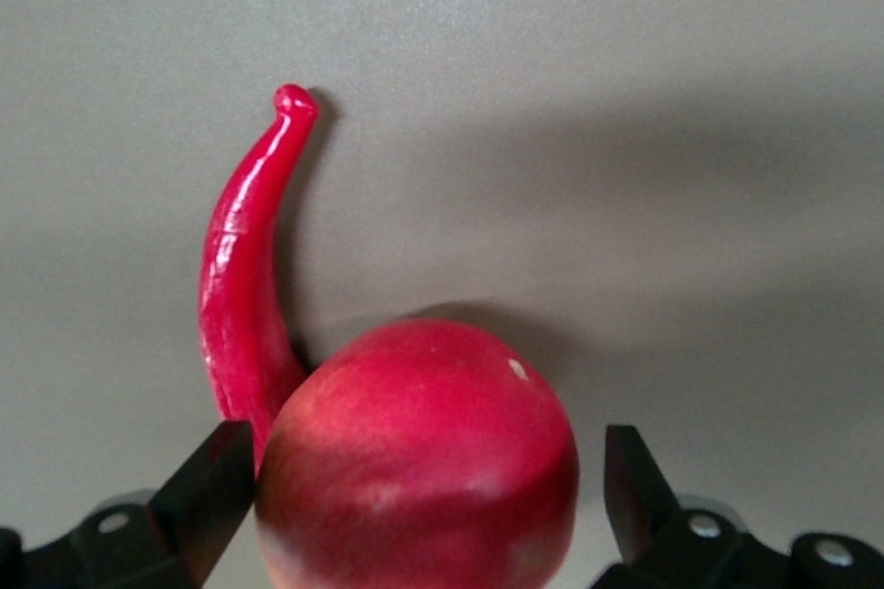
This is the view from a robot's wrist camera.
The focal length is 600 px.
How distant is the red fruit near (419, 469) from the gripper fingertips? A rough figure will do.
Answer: Around 2 inches.
